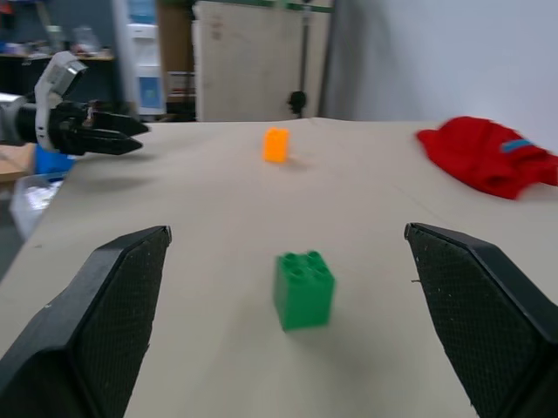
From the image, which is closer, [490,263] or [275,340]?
[490,263]

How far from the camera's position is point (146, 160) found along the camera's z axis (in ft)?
1.500

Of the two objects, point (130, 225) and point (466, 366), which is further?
point (130, 225)

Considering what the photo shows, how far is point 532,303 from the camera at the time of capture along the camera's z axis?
0.060 meters

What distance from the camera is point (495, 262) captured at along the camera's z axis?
70 millimetres

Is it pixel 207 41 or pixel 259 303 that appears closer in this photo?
pixel 259 303

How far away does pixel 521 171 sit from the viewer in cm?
47.8

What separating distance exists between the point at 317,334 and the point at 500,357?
0.547ft

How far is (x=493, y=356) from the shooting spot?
0.065m

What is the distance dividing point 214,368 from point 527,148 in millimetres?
555

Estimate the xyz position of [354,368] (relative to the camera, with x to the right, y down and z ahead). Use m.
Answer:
(0.047, 0.095, 0.199)

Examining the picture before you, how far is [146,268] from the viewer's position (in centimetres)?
8.3

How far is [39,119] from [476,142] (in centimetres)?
58.6

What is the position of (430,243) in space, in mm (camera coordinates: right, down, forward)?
(41, 10, 89)

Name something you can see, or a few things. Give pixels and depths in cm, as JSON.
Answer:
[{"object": "green cube", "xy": [304, 288], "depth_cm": 21.0}]

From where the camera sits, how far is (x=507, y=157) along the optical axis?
1.637ft

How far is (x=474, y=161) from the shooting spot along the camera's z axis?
0.484 meters
